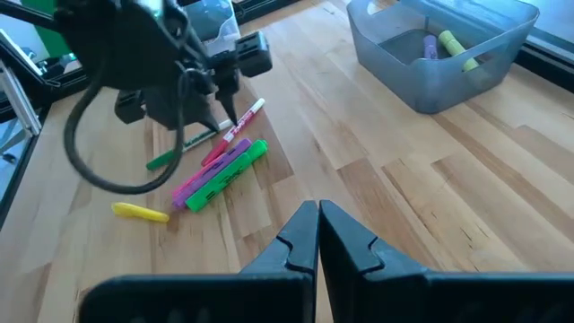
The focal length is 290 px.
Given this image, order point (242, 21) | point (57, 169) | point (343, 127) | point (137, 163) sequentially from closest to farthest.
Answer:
point (343, 127)
point (137, 163)
point (57, 169)
point (242, 21)

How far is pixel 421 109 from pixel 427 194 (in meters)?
0.116

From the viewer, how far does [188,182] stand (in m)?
0.360

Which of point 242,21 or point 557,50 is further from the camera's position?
point 242,21

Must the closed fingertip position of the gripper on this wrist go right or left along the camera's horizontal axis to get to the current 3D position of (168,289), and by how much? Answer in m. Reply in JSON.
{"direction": "left", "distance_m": 0.025}

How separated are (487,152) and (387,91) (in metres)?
0.148

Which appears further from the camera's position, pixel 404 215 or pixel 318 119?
pixel 318 119

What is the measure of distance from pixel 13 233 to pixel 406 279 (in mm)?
532

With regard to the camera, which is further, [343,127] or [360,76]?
[360,76]

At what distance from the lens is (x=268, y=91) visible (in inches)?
18.10

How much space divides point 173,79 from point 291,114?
201mm

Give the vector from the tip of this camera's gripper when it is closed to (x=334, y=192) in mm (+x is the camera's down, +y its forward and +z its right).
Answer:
(13, 206, 35)

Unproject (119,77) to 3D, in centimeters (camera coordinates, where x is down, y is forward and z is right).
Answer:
(-6.0, 20.5, -12.2)

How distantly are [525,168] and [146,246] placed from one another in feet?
1.324

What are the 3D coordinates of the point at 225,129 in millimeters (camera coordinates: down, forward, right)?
(-48, 425, -97)

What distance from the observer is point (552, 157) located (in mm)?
282

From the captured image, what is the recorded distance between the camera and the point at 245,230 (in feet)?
1.025

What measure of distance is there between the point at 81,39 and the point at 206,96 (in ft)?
0.361

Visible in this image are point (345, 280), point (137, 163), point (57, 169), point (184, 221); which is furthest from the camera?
point (57, 169)

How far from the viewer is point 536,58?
13.68 inches

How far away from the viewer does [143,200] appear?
14.75 inches

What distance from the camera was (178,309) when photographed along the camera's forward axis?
3.6 cm

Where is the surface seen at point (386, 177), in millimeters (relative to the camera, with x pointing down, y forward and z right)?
(15, 313, 100)

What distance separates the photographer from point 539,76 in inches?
13.74

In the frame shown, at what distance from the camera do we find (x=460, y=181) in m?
0.289

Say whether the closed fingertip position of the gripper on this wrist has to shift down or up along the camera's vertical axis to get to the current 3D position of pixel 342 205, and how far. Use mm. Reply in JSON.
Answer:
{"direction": "down", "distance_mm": 25}

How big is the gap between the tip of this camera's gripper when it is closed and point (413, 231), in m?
0.194
